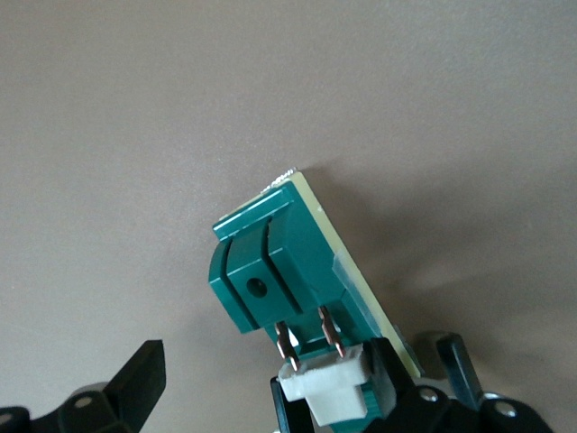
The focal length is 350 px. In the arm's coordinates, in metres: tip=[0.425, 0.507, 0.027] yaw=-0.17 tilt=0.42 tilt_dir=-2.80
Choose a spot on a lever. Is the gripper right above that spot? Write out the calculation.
Lever: at (329, 389)
Where the gripper would land: (289, 312)
Offset right in the picture ≈ 0.034 m
Offset up in the picture ≈ 0.000 m
Picture right, in the arm's axes = (cos(yaw), sin(yaw)) = (cos(-0.17), sin(-0.17)) = (0.986, -0.169)
Picture up, in the arm's axes = (-sin(yaw), cos(yaw)) = (0.169, 0.986)
Move = offset right · picture right + offset up · picture up = 0.034 · (0.986, -0.169) + 0.000 · (0.169, 0.986) = (0.034, -0.006) m
Target = tip + move = (0.425, 0.507) + (0.034, -0.006) = (0.459, 0.501) m
Length of the move = √(0.034² + (-0.006)²) = 0.035 m
Lined up (within 0.02 m)? 0.035 ≥ 0.02, so no
